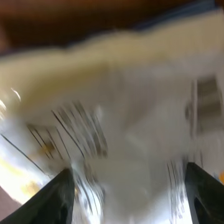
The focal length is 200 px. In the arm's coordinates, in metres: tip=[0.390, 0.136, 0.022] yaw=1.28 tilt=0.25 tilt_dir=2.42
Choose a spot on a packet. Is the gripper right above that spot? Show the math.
Packet: at (131, 99)
Where the gripper would land: (121, 179)
Gap right in the picture ≈ 0.005 m
Gap up in the picture ≈ 0.040 m
Picture right, in the arm's axes = (cos(yaw), sin(yaw)) = (cos(1.28), sin(1.28)) = (0.287, 0.958)
Picture up, in the arm's axes = (-sin(yaw), cos(yaw)) = (-0.958, 0.287)
Move = gap right * picture right + gap up * picture up = 0.005 * (0.287, 0.958) + 0.040 * (-0.958, 0.287) = (-0.037, 0.016) m
Target = tip + move = (0.390, 0.136) + (-0.037, 0.016) = (0.353, 0.152) m
Length of the move = sqrt((-0.037)^2 + 0.016^2) = 0.040 m
Lined up (within 0.02 m)? 0.040 >= 0.02, so no
